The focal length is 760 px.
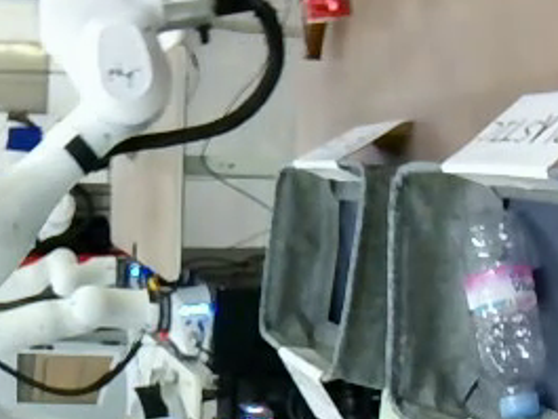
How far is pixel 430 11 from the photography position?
2.588 feet

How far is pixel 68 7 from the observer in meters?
0.741

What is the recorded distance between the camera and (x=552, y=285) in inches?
22.51

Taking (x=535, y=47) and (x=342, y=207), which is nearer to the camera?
(x=535, y=47)

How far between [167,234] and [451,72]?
4.475ft

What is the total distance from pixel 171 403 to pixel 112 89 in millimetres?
1549

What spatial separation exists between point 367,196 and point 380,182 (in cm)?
1.8

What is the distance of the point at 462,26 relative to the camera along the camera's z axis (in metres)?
0.733

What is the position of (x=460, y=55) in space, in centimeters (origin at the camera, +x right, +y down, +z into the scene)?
(18.0, -15.3, 74.0)

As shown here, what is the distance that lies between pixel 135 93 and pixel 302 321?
1.295 feet

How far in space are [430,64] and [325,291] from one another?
0.341 meters

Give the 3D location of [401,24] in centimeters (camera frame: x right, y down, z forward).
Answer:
(14.1, -21.0, 85.3)

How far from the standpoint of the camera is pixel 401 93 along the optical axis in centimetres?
85.3

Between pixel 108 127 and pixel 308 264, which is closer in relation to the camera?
pixel 108 127

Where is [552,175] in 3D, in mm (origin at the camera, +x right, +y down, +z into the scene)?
(170, -23, 458)

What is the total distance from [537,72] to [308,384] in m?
0.408

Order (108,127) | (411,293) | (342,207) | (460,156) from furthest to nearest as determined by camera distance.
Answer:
(342,207) → (108,127) → (411,293) → (460,156)

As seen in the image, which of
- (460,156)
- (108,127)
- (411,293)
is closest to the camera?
(460,156)

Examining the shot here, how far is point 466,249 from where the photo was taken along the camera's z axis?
64.1 cm

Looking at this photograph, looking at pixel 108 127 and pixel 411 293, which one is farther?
pixel 108 127

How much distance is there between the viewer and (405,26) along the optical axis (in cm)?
83.9

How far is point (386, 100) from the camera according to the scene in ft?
2.908

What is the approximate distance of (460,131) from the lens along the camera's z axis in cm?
73.9
